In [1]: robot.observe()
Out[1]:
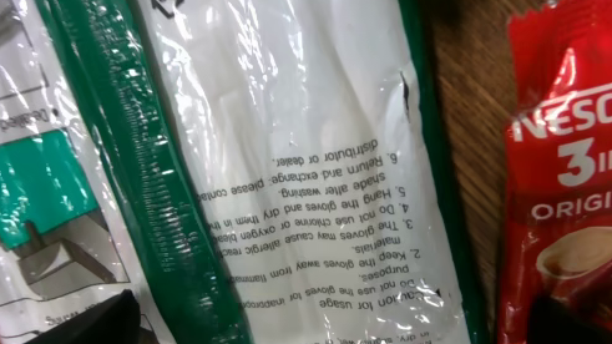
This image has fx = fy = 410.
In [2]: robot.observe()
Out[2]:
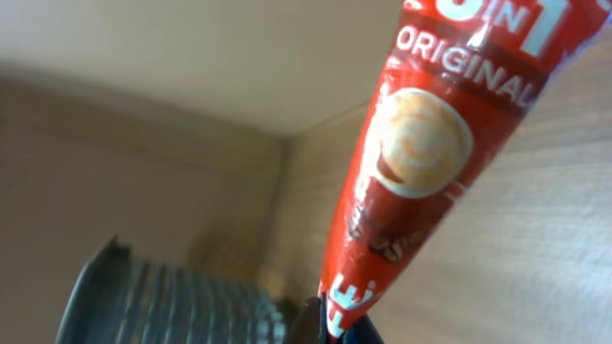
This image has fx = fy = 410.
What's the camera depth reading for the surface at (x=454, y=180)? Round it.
6 cm
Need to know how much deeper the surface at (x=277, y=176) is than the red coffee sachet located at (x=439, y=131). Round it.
85 cm
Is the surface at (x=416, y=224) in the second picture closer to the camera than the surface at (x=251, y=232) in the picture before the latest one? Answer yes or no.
yes
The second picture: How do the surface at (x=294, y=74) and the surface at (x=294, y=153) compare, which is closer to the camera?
the surface at (x=294, y=74)
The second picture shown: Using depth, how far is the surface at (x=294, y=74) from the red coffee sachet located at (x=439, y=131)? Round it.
47 cm
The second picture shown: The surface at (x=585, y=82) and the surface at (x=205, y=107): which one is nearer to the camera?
the surface at (x=585, y=82)
